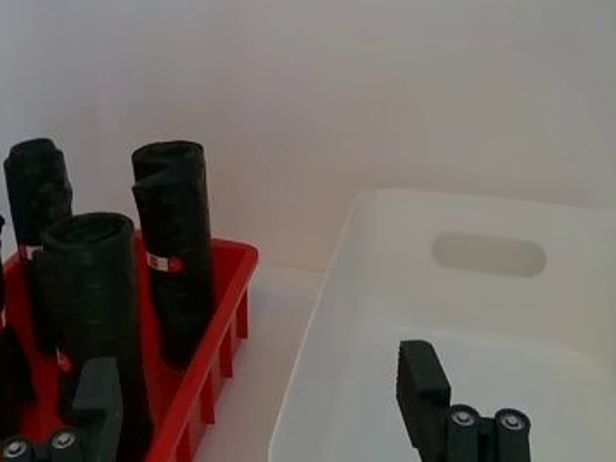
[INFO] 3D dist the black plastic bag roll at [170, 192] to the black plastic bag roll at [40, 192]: 8.9 centimeters.
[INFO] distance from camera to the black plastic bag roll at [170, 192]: 43.0 centimeters.
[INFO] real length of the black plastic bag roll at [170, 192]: 16.0 centimeters.
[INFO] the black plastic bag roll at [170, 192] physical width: 4.1 centimeters.
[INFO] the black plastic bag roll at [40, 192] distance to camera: 44.7 centimeters.
